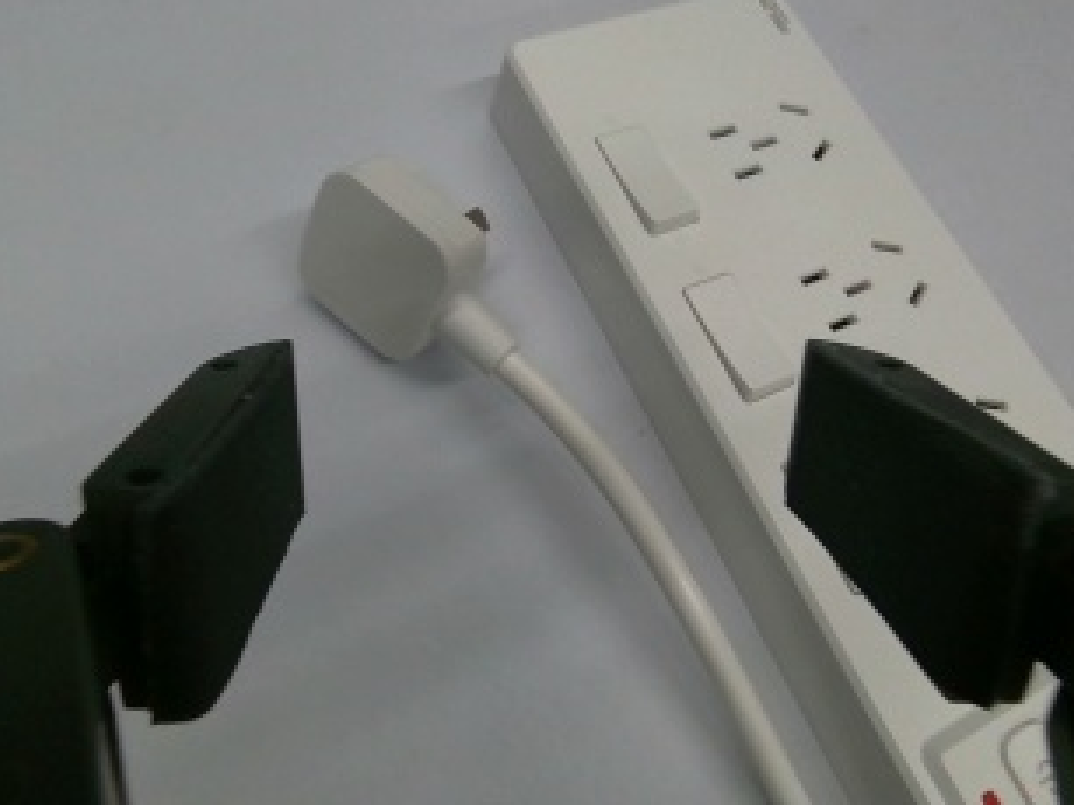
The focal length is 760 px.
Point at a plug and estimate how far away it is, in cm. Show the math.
Location: (390, 246)
Edges: (317, 197), (513, 349)
Size in the image = √((513 − 317)² + (349 − 197)²) = 248 px
Actual size ≈ 5.3 cm
Distance = focal length × actual size / size in the image = 760 × 5.3 / 248 = 16.2 cm
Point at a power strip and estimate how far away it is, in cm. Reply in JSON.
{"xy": [750, 236], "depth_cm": 17.9}
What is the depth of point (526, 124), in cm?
19.2
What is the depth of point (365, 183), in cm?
15.4
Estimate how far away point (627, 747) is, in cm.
15.9
